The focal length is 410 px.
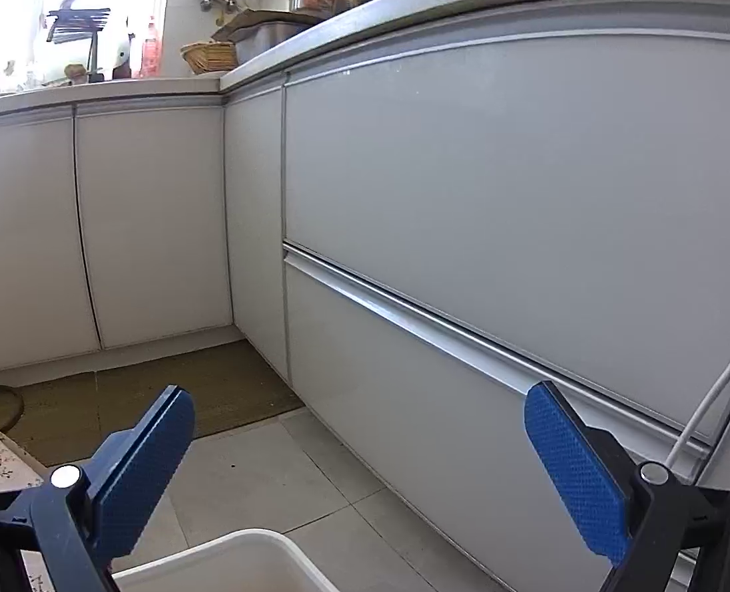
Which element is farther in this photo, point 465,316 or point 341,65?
point 341,65

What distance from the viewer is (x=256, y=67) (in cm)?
69.9

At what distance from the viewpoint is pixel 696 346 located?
224 millimetres

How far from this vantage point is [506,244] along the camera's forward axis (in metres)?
0.360

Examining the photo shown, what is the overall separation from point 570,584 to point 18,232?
1238mm

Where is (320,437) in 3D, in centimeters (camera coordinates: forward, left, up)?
(85.2, 9.5, -30.7)

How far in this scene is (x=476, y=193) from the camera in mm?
377

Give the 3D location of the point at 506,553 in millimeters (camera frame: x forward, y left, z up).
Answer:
(417, -176, -323)

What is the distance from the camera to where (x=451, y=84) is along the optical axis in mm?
369

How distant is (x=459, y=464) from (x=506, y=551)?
0.135 metres

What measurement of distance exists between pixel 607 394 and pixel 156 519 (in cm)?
71.7

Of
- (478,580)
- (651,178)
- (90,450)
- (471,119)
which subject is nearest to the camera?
(651,178)

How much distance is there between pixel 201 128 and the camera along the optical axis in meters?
0.936

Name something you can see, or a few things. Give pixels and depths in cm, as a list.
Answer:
- bin [294, 573]: 31.6 cm

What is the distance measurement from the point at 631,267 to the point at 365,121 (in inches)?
14.49

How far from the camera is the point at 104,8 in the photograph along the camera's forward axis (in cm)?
89.6

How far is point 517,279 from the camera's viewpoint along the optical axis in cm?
35.8

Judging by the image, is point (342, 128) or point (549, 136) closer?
point (549, 136)
